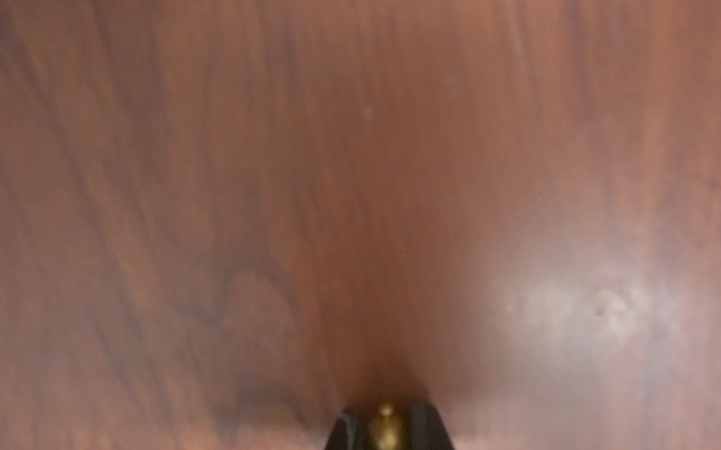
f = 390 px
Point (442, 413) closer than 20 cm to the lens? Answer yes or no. yes
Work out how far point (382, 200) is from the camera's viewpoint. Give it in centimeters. 8.8 cm
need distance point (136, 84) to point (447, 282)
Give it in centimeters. 8.1 cm
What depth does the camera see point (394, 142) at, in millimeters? 83 mm
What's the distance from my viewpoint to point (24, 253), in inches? 4.1 in
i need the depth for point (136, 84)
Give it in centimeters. 8.7 cm
